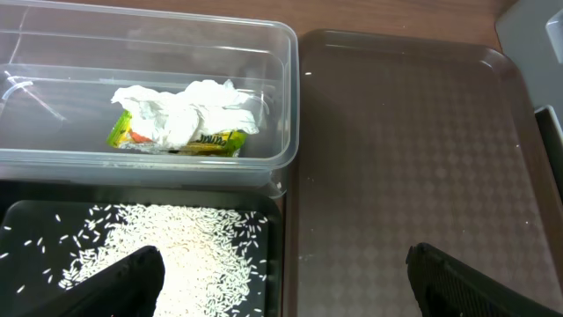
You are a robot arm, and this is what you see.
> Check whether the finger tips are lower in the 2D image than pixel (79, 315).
No.
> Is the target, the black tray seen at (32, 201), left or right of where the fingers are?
Left for the black tray seen at (32, 201).
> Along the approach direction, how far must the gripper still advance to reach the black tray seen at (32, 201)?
It's 6.0in.
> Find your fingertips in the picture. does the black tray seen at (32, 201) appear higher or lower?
In the picture, the black tray seen at (32, 201) appears higher than the fingertips.
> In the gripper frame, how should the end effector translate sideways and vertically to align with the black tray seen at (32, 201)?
Go 9.4in to the left and 3.3in down.
